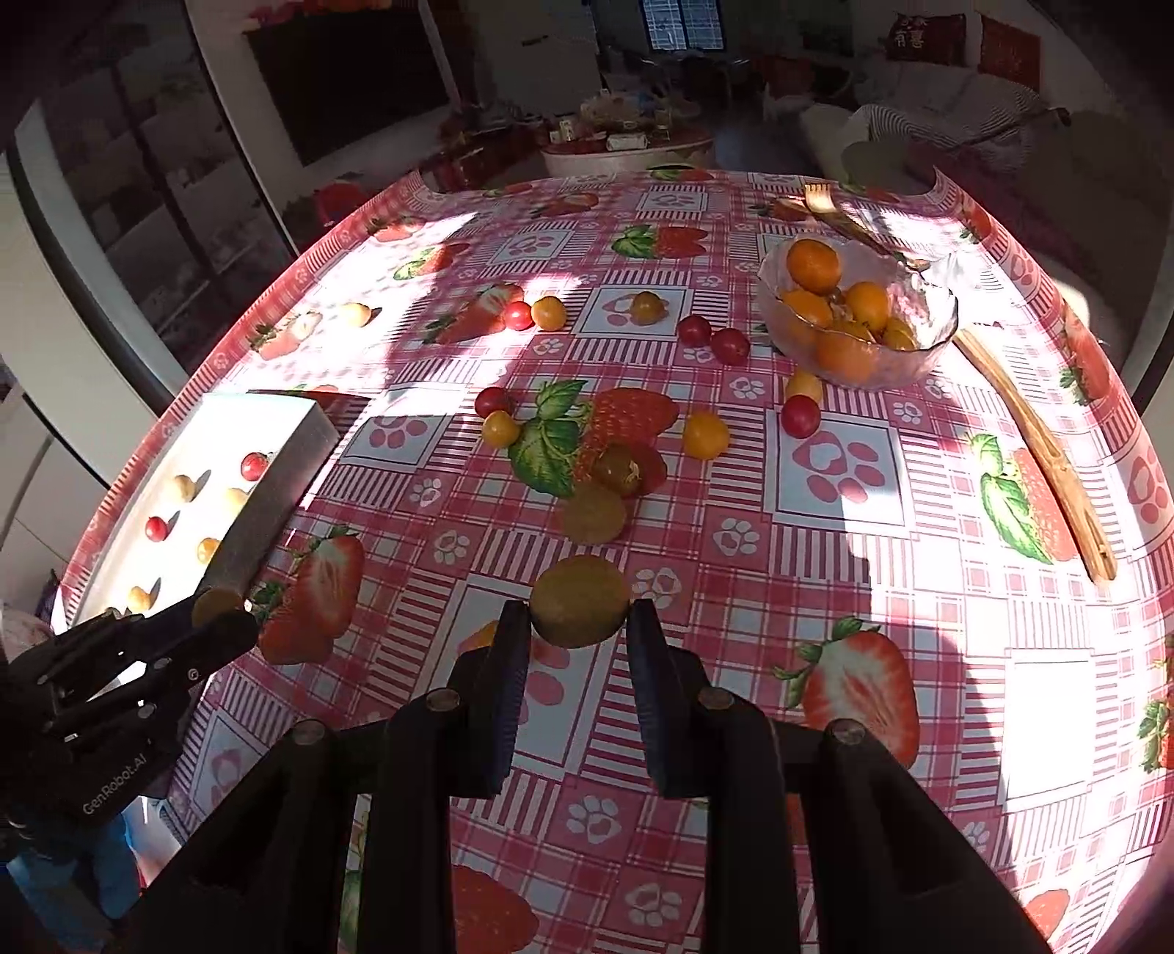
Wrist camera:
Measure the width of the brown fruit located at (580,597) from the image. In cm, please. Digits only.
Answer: 2.5
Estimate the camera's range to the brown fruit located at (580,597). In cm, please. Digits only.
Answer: 10.9
